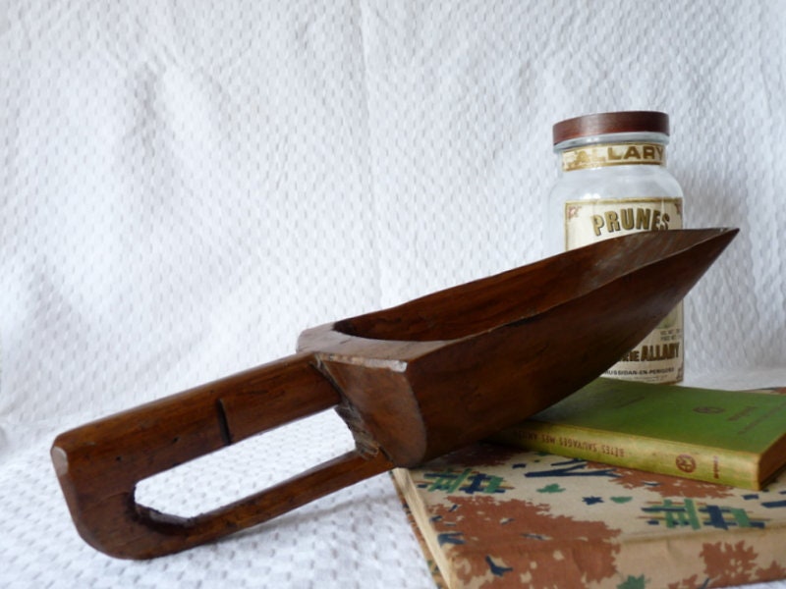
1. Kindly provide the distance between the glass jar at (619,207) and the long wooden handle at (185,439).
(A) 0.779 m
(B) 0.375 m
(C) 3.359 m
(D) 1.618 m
B
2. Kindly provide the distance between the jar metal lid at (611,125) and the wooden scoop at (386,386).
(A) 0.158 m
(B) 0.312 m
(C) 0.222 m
B
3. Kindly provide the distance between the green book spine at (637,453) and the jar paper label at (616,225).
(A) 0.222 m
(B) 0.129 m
A
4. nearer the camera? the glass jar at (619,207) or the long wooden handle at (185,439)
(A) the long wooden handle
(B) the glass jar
A
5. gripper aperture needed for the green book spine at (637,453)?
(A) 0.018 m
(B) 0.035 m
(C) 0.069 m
A
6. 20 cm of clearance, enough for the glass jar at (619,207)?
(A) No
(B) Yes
B
